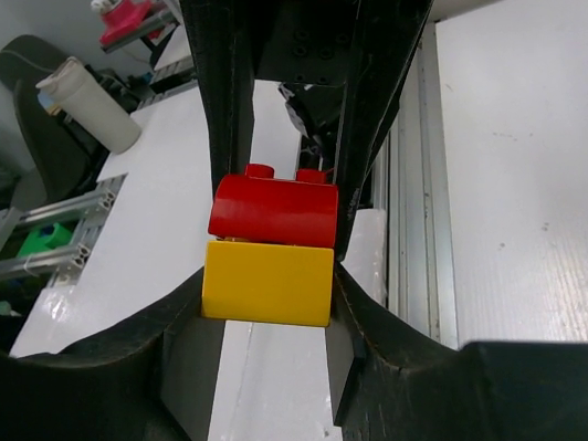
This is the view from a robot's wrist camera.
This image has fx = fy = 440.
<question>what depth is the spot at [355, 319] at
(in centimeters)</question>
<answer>It's about 9.1cm away.</answer>
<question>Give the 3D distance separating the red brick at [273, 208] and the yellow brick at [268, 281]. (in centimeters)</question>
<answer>Around 2.1cm, point to point.</answer>
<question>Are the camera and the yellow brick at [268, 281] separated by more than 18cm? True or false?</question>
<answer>False.</answer>
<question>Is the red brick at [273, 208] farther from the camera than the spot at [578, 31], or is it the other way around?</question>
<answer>the spot at [578, 31]</answer>
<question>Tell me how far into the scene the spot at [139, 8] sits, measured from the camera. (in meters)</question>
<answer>Its depth is about 1.316m.</answer>
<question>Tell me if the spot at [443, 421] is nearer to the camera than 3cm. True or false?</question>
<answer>False.</answer>
